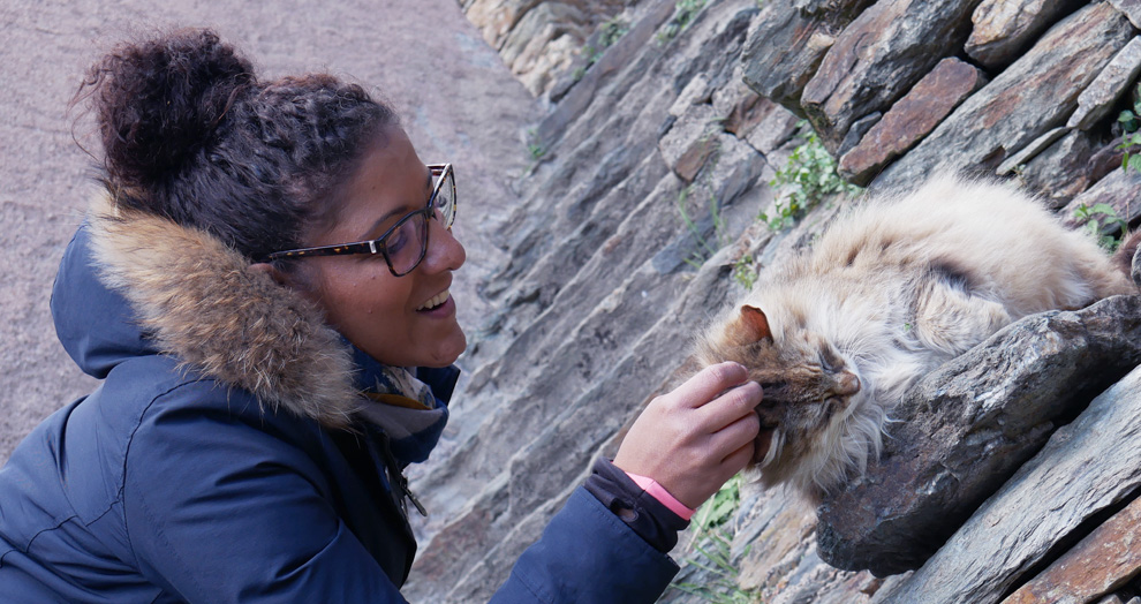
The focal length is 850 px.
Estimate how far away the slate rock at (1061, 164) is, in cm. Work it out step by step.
Edges: (1028, 191), (1093, 142)
Real size: about 29.1 cm
Size in pixels = sqrt((1093 - 1028)^2 + (191 - 142)^2) = 81 px
Distance from the camera = focal length * real size / size in pixels = 850 * 29.1 / 81 = 305.4 cm
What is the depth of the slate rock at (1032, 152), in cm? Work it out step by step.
Edges: (996, 175), (1064, 126)
Real size: about 30.3 cm
Size in pixels = sqrt((1064 - 996)^2 + (175 - 126)^2) = 84 px
Distance from the camera = focal length * real size / size in pixels = 850 * 30.3 / 84 = 306.6 cm
